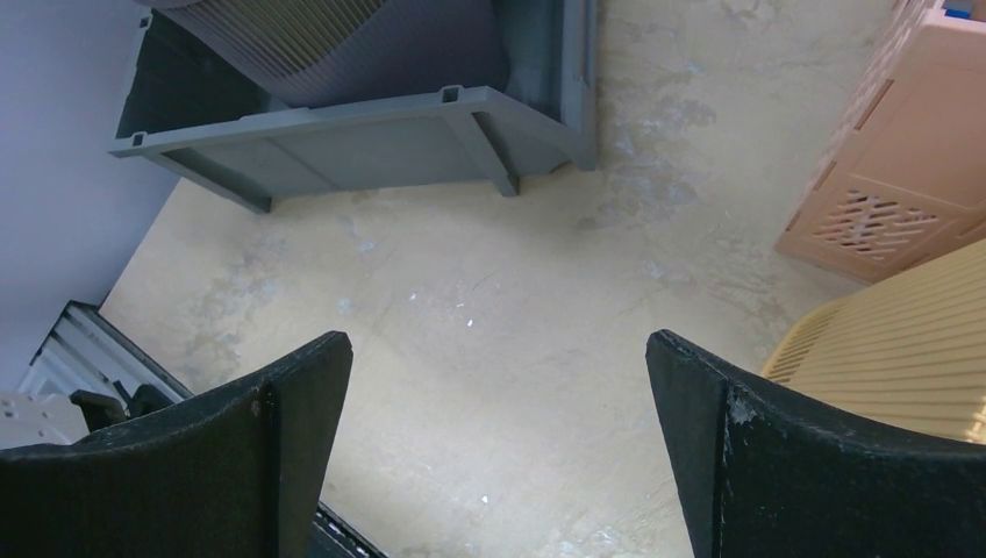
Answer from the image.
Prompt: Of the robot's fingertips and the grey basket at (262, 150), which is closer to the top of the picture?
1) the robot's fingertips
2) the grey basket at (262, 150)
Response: 2

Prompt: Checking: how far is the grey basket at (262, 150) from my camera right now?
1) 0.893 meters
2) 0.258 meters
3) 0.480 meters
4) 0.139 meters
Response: 3

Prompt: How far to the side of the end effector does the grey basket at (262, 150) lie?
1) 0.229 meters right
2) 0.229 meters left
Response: 2

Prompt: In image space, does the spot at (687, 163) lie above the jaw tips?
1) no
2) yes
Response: 2

